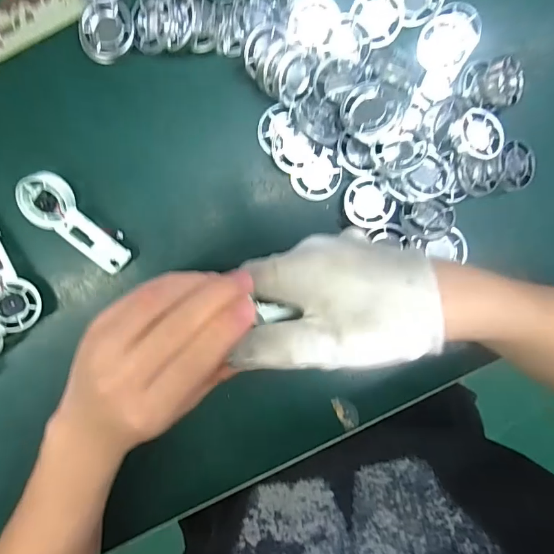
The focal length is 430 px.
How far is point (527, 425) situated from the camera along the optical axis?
690 mm

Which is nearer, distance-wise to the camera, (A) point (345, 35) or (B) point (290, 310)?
(B) point (290, 310)

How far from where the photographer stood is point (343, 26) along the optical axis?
31.0 centimetres

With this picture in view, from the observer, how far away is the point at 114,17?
0.29 m

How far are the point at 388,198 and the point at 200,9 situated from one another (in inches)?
7.83

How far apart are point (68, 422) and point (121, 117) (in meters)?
0.23

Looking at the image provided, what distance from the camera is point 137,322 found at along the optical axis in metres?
0.22

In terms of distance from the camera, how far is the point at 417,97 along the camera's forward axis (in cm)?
33.3

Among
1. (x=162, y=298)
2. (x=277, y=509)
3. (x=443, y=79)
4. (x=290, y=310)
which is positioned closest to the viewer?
(x=162, y=298)

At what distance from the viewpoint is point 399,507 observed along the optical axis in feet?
1.27

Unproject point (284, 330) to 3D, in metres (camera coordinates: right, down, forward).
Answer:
(0.003, 0.027, 0.228)

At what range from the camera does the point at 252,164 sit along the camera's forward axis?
351 millimetres

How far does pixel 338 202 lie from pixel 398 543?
0.28 metres

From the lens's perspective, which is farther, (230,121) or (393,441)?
(393,441)

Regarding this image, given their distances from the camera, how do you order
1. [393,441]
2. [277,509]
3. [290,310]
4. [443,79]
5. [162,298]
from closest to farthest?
1. [162,298]
2. [290,310]
3. [443,79]
4. [277,509]
5. [393,441]

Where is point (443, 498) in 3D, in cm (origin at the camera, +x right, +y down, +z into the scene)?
(14.0, 18.8, 39.2)

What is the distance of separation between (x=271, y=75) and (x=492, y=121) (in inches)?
6.66

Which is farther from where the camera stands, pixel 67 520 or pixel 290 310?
pixel 67 520

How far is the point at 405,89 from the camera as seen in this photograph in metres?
0.32

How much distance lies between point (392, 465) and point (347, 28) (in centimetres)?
37.7

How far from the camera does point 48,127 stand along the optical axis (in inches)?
12.94

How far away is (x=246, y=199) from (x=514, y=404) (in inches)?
22.92

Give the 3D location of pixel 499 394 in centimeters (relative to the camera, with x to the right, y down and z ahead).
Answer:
(34.8, 18.3, 72.6)
